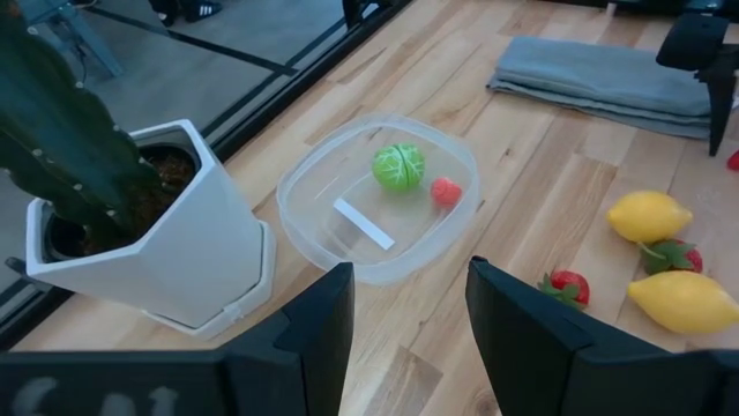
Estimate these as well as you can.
Measure how far the surface at (101,336) and the surface at (368,108) are from each other.
0.388 m
Who's farther from the camera here, the surface at (606,73) or the surface at (247,255)?
the surface at (606,73)
What is the depth value of the surface at (368,108)?
0.493 m
the surface at (696,127) further than 0.15 m from cam
(Y/N)
Y
What's the z-distance of the surface at (367,250) from the camera?
0.355 m
